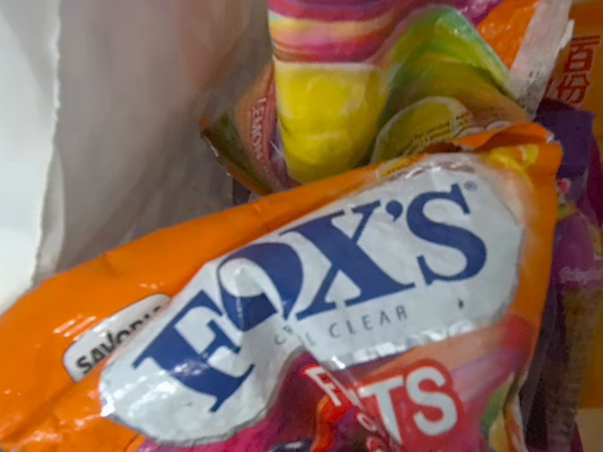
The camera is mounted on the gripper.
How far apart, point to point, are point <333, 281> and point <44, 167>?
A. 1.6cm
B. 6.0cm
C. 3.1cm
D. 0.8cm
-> B
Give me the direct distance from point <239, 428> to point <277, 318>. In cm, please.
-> 2.5cm.
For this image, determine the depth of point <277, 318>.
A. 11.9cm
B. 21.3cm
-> A
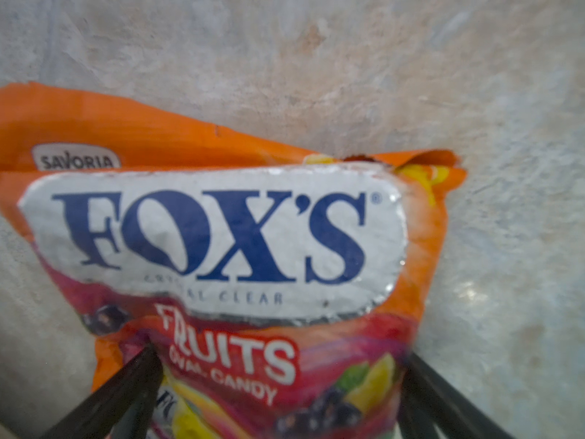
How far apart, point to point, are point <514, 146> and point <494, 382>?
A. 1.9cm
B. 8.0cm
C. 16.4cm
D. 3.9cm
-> B
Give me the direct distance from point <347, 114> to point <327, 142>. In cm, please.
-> 1.1cm.
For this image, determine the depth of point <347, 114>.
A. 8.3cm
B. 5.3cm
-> A
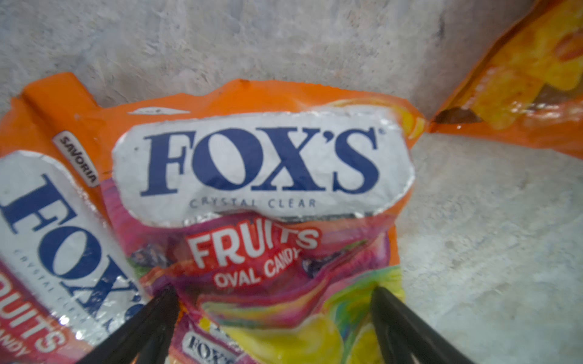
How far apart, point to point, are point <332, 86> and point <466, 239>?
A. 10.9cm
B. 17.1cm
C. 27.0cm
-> A
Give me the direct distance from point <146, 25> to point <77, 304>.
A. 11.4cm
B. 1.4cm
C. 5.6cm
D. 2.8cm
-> A
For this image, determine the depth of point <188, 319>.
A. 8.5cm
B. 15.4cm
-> A
